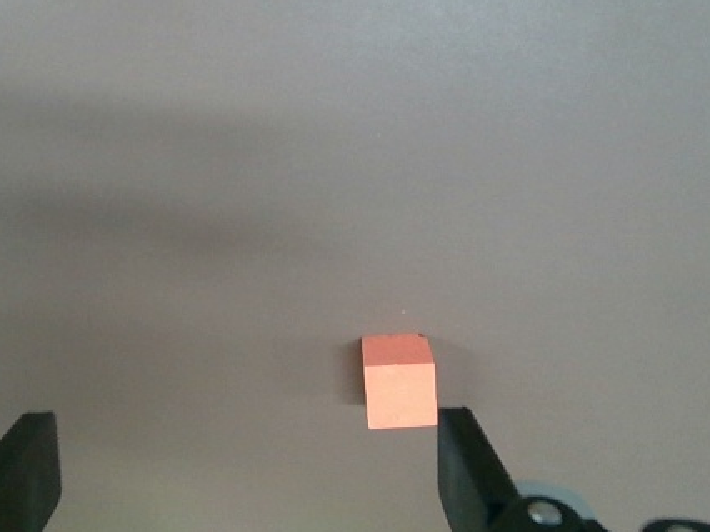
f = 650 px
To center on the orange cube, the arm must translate right.
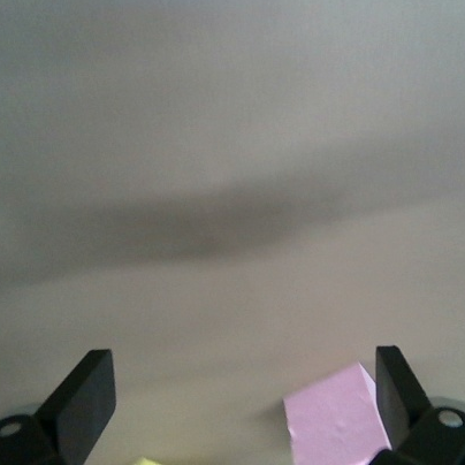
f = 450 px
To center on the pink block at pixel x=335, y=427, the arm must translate right.
